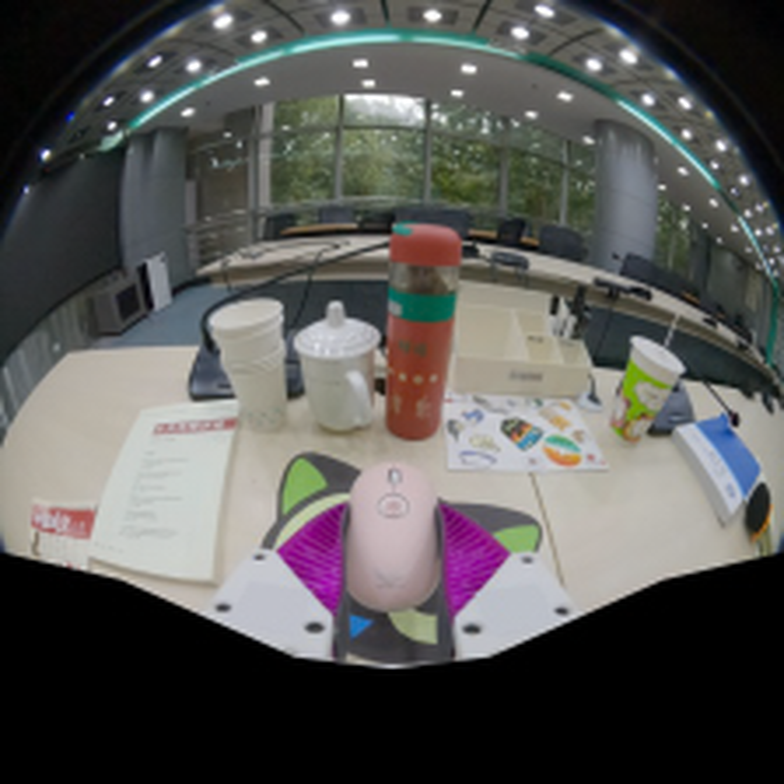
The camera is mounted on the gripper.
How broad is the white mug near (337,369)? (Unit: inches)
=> 2.7 inches
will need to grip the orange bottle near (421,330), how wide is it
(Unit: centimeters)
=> 5.9 centimeters
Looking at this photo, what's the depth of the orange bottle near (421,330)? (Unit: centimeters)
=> 26.9 centimeters
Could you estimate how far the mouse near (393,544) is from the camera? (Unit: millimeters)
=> 128 millimeters
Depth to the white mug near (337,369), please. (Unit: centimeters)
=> 28.5 centimeters
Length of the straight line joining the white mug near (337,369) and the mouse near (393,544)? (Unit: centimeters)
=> 18.9 centimeters
